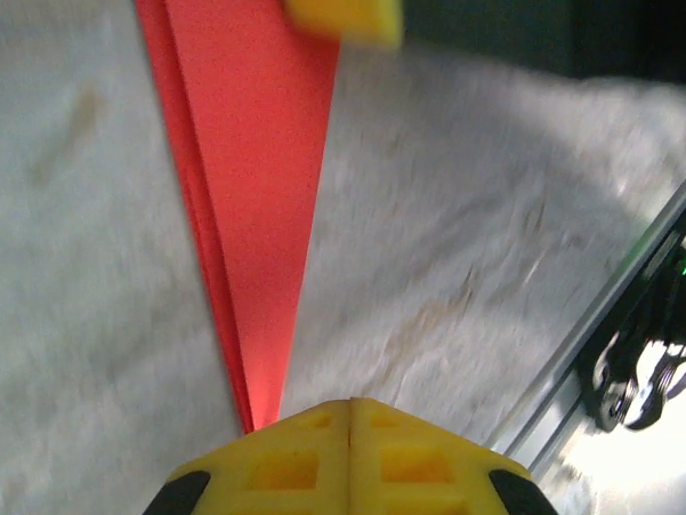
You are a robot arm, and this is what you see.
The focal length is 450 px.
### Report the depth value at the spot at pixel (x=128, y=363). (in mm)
108

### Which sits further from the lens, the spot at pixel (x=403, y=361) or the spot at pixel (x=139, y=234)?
spot at pixel (x=403, y=361)

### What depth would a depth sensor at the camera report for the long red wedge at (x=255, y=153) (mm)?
117

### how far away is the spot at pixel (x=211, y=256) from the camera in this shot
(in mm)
115

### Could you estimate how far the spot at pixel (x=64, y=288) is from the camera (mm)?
97

